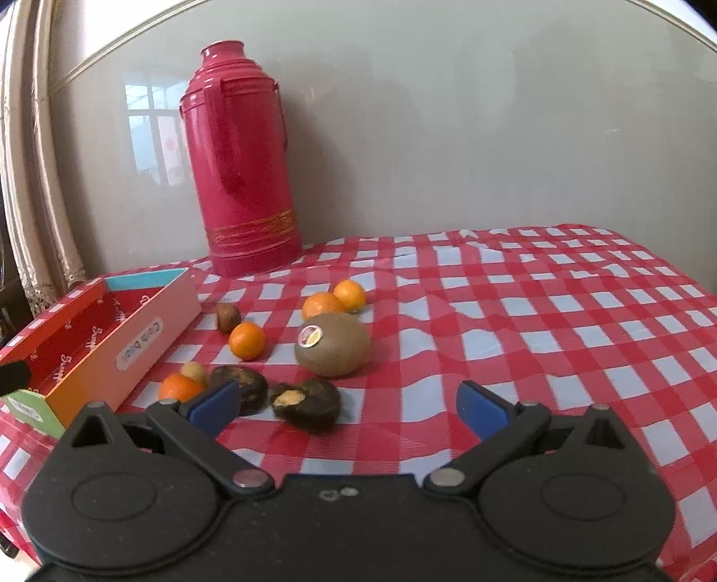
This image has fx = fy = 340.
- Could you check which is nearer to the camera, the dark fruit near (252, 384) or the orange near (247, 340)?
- The dark fruit, by the look of it.
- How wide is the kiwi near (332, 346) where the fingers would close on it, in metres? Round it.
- My estimate is 0.05 m.
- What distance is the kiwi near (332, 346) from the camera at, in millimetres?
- About 224 mm from the camera.
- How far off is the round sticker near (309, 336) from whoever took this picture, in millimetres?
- Its depth is about 230 mm.
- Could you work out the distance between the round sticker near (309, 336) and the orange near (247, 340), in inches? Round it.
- I'd say 3 in.
